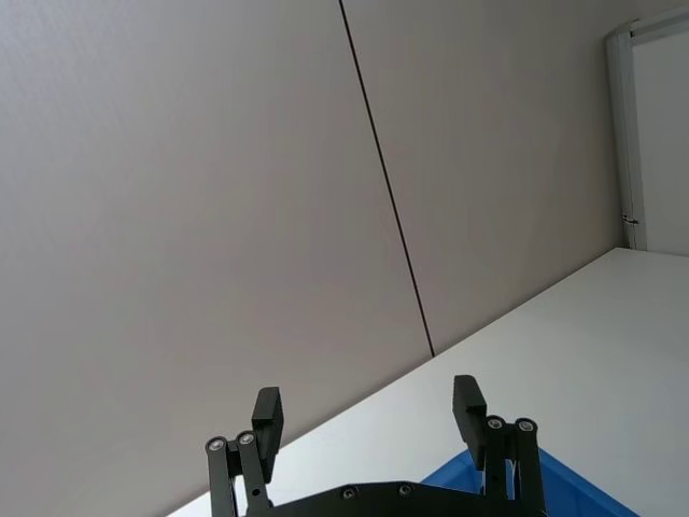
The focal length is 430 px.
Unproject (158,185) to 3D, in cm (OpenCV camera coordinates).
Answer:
(-18.6, -6.6, 42.0)

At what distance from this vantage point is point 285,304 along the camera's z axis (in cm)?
49.6

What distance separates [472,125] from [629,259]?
36.5 cm

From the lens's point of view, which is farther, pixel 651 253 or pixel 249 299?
pixel 651 253

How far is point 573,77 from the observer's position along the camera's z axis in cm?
63.7

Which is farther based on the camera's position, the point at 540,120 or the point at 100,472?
the point at 540,120

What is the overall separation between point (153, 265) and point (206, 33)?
237 millimetres

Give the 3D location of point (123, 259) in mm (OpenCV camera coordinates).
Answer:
(-220, 7, 415)

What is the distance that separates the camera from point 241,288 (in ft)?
1.546

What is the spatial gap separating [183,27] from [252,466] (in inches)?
16.32

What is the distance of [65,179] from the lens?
1.263ft

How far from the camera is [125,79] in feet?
1.294

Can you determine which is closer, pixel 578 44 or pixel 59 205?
pixel 59 205

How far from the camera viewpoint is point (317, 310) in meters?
0.515

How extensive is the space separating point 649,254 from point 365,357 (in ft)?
1.641

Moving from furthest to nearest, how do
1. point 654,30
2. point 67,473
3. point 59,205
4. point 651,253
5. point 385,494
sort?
1. point 651,253
2. point 654,30
3. point 67,473
4. point 59,205
5. point 385,494

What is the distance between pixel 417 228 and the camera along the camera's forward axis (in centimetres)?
56.1

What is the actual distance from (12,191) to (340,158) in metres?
0.320

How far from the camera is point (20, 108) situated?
36.4 centimetres

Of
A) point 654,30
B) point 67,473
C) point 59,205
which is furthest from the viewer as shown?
point 654,30

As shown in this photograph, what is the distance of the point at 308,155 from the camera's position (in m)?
0.482

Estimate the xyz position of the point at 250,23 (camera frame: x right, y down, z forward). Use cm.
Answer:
(-9.9, -23.6, 43.5)

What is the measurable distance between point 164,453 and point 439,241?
0.418m
